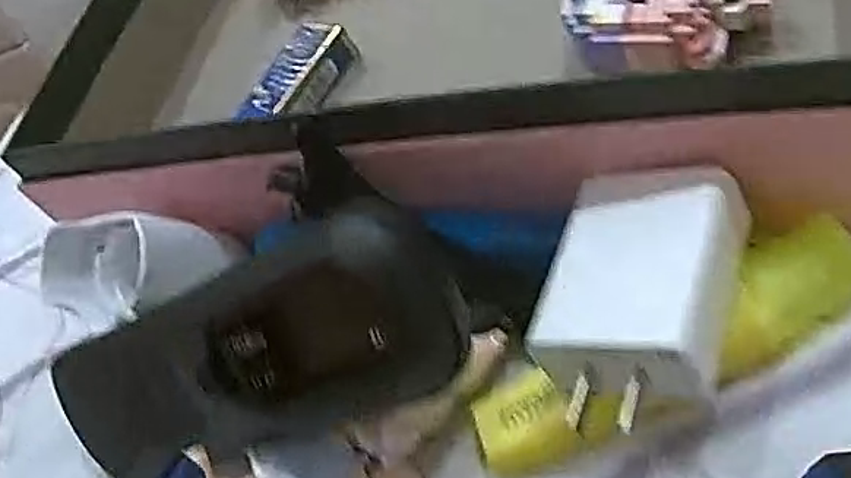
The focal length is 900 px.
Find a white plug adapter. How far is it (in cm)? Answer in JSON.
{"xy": [648, 304], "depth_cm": 18.8}
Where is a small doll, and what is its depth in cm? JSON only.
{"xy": [309, 472], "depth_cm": 21.0}
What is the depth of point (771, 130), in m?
0.195
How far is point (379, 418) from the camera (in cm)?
20.9
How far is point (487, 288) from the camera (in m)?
0.231
